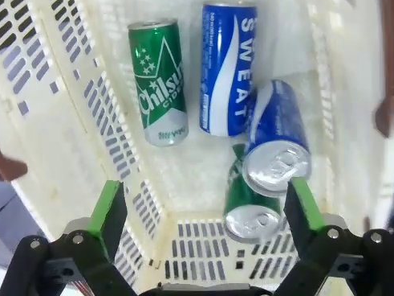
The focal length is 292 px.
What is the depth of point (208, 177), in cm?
38.2
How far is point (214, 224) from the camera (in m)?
0.383
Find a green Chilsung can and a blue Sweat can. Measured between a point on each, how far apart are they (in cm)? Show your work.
Green Chilsung can: at (156, 92), depth ≈ 28.8 cm
Blue Sweat can: at (228, 67), depth ≈ 25.9 cm
Difference in the image plane ≈ 7.0 cm
Depth difference = 28.8 - 25.9 = 2.9 cm
Total distance = √(difference in the image plane² + depth difference²) = √(7.0² + 2.9²) = 7.6 cm
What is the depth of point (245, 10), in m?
0.241
